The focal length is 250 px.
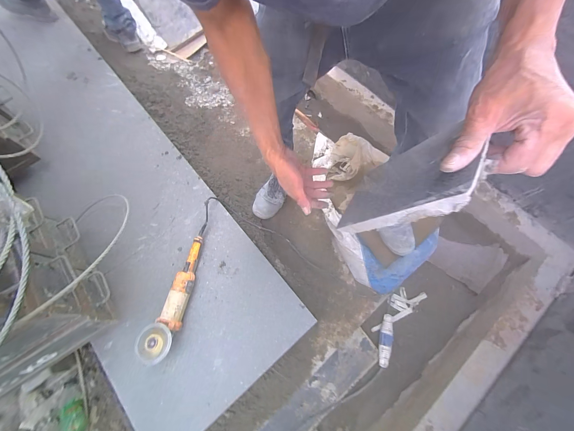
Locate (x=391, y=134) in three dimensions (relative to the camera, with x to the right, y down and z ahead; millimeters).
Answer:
(547, -426, 1302)

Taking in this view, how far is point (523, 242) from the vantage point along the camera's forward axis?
1.064 meters

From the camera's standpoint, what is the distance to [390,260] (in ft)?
2.940

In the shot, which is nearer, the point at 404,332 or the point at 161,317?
the point at 161,317

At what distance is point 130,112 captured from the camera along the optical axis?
1.227 m

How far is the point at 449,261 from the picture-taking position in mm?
1232

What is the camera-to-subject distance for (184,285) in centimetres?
82.4

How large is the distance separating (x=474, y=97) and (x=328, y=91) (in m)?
1.379

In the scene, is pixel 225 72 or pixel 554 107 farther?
pixel 225 72

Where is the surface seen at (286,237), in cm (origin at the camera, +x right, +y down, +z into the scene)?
(-0.2, 9.2, 102.5)

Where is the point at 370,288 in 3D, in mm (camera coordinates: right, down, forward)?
(328, 286, 975)

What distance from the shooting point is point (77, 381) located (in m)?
0.838

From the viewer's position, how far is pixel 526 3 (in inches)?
9.15

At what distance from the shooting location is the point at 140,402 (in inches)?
29.41

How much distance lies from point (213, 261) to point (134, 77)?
1.199 m

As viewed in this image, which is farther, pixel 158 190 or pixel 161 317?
pixel 158 190

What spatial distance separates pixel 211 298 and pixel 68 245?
1.608ft

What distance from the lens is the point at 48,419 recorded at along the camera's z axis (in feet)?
2.585

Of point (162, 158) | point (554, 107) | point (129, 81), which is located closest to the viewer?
point (554, 107)

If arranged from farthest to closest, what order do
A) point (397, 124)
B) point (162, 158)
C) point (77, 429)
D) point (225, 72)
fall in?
point (162, 158) → point (77, 429) → point (397, 124) → point (225, 72)

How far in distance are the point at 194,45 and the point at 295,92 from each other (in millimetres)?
1389

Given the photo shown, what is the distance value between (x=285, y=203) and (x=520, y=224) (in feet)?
3.358

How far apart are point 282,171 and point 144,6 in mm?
1943
